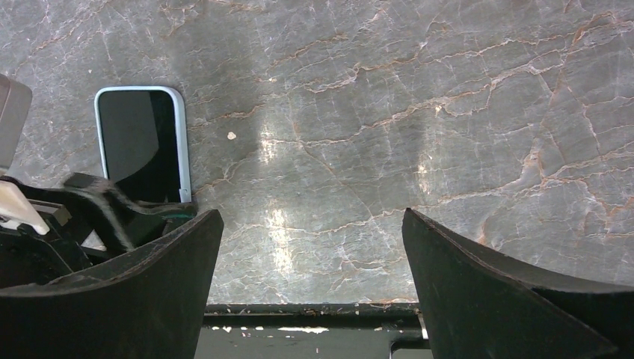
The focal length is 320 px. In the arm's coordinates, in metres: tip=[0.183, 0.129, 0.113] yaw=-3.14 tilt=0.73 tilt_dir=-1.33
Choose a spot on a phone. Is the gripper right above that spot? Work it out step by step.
Phone: at (142, 142)
Going straight down, the gripper lands at: (340, 178)
Gap right in the picture ≈ -0.164 m
Gap up in the picture ≈ 0.027 m
Picture right, in the arm's axes = (cos(yaw), sin(yaw)) = (cos(-3.14), sin(-3.14)) = (-1.000, -0.002)
Picture up, in the arm's axes = (-sin(yaw), cos(yaw)) = (0.002, -1.000)
Move = gap right · picture right + gap up · picture up = -0.164 · (-1.000, -0.002) + 0.027 · (0.002, -1.000) = (0.164, -0.027) m
Goal = tip + move = (0.183, 0.129) + (0.164, -0.027) = (0.347, 0.102) m
Distance to move = √(0.164² + (-0.027)²) = 0.166 m
Lined up (within 0.02 m)? 0.166 ≥ 0.02, so no
